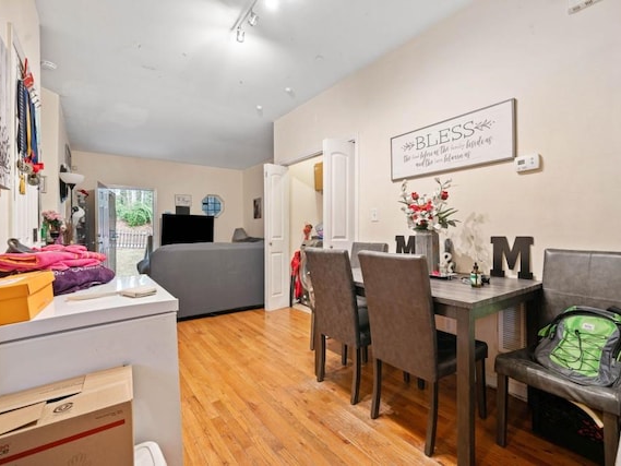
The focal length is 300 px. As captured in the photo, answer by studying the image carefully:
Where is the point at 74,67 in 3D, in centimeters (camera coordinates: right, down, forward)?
(-227, -160, 298)

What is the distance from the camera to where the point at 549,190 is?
6.03 feet

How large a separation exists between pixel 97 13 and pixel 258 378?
2.93 meters

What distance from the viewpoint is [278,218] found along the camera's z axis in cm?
426

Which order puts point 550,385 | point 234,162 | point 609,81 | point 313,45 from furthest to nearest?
point 234,162, point 313,45, point 609,81, point 550,385

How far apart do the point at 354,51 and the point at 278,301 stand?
311cm

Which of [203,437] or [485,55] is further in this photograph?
[485,55]

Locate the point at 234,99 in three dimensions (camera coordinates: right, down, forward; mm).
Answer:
(-922, -1613, 3700)

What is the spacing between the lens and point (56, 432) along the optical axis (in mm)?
667

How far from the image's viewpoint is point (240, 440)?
5.35ft

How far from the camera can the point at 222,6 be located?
2.16 meters

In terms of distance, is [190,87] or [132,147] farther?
[132,147]

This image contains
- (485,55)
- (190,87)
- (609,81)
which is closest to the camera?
(609,81)

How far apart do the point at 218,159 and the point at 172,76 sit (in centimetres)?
345

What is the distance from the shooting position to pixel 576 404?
1.26 m

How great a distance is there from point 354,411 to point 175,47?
10.4 feet

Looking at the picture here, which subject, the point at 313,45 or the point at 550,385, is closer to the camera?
the point at 550,385

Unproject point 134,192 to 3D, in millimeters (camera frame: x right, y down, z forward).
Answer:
(-3712, -853, 6498)

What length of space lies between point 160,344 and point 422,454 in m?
1.37

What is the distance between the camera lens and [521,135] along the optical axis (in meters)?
1.96

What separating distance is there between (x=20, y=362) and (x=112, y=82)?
11.2ft

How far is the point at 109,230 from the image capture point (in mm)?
5741

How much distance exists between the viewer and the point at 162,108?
155 inches
